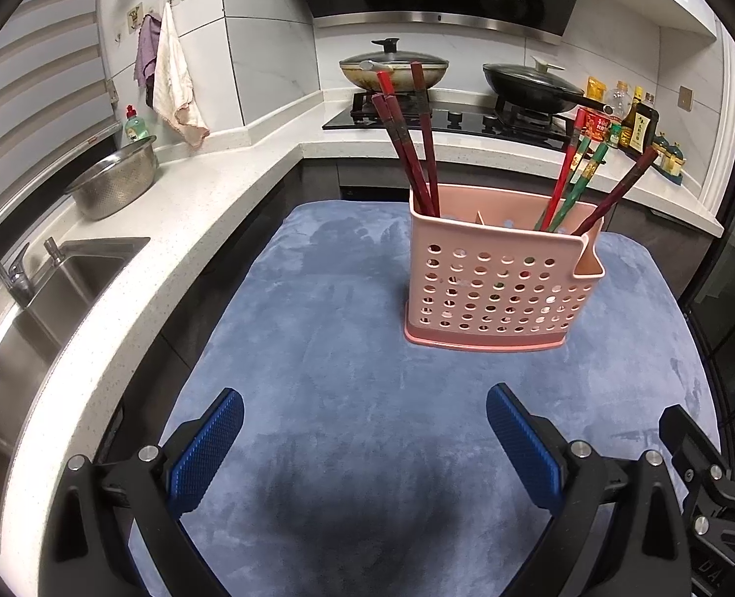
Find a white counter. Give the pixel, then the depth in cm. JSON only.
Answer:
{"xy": [205, 197], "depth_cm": 45.4}

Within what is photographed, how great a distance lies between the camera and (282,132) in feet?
2.28

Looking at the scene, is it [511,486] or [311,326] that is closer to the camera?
[511,486]

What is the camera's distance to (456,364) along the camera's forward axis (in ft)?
0.94

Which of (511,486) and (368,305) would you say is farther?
(368,305)

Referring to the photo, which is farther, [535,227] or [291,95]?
[291,95]

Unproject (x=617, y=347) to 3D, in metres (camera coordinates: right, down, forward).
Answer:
(0.308, 0.060, 0.273)

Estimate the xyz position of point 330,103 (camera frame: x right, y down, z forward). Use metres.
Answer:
(-0.137, -0.737, 0.969)

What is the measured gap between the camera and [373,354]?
0.986 ft

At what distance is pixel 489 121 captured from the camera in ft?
2.04

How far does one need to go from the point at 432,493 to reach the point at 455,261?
0.617 feet

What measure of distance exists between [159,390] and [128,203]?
1.552 feet

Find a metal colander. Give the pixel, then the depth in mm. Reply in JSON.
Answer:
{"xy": [116, 182], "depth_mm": 449}

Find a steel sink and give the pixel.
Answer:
(28, 315)

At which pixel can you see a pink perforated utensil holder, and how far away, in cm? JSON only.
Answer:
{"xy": [497, 285], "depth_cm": 23.4}

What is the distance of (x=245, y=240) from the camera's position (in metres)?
0.48

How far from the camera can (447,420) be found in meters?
0.25

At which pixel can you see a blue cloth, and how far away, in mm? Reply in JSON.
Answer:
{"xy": [341, 374], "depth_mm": 287}

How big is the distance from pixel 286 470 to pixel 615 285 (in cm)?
48.7

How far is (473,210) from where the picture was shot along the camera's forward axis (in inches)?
9.88

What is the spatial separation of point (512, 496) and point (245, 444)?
0.792ft

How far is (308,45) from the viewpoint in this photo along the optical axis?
2.633ft
